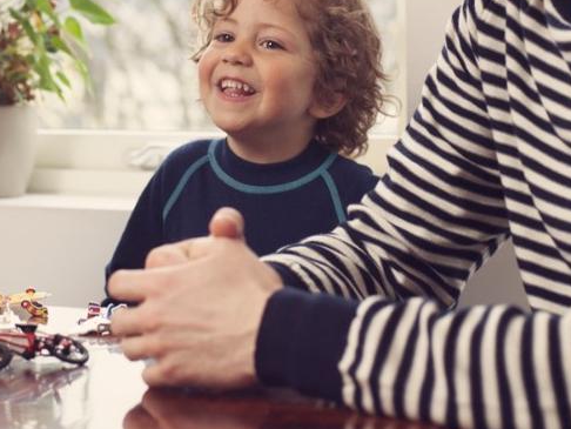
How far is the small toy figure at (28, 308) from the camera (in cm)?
139.0
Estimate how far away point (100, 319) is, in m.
1.390
